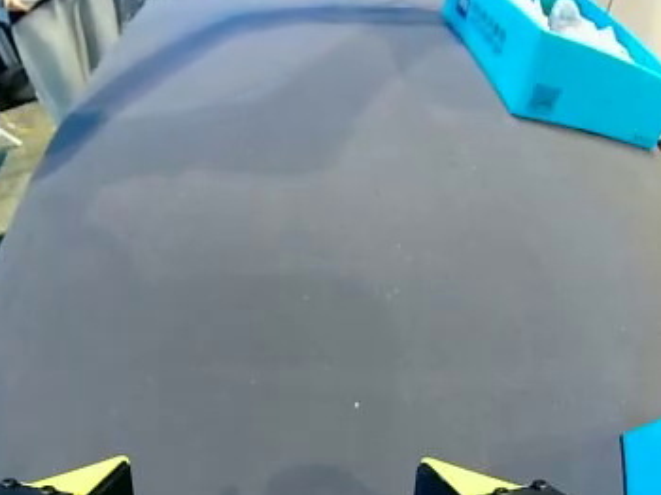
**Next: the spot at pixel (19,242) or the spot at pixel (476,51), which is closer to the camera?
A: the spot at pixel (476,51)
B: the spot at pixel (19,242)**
B: the spot at pixel (19,242)

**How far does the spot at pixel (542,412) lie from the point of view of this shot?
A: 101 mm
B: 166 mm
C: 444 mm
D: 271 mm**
D: 271 mm

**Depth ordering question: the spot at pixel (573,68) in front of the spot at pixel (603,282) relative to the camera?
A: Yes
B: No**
B: No

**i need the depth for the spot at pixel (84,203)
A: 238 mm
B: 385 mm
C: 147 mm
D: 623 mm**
B: 385 mm

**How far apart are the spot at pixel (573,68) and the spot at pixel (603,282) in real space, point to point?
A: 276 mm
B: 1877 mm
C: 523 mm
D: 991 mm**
A: 276 mm

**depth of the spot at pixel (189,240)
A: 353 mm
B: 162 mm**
A: 353 mm

